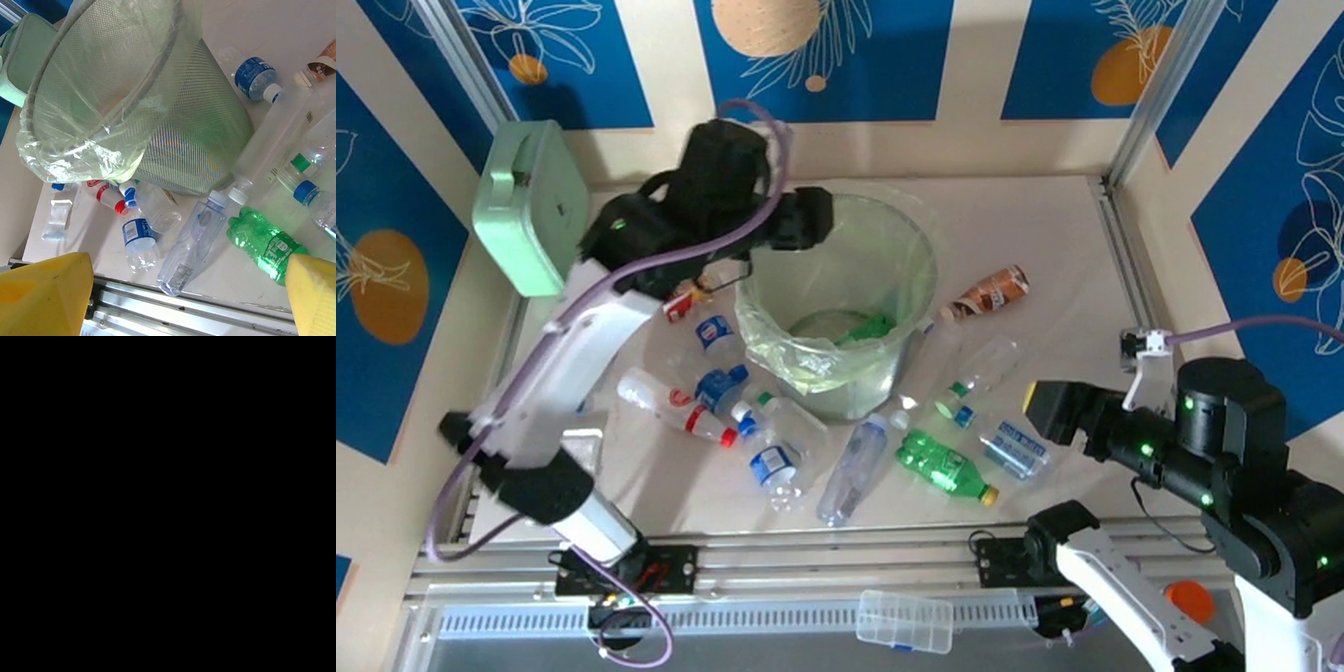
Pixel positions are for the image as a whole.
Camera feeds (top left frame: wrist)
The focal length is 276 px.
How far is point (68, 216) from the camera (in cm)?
71.7
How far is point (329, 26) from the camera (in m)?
0.482
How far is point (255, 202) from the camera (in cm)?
45.1
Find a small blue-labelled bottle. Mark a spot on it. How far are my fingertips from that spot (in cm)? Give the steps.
Where the fingertips would meet: pixel (189, 266), depth ≈ 9.4 cm
Small blue-labelled bottle: pixel (253, 76), depth ≈ 46.7 cm
Ahead = object depth − fingertip depth = 46.7 − 9.4 = 37.3 cm
Right of the fingertips ≈ 11.5 cm
Down from the fingertips ≈ -18.9 cm
Straight-line distance = √(ahead² + right² + down²) = √(37.3² + 11.5² + (-18.9)²) = 43.4 cm
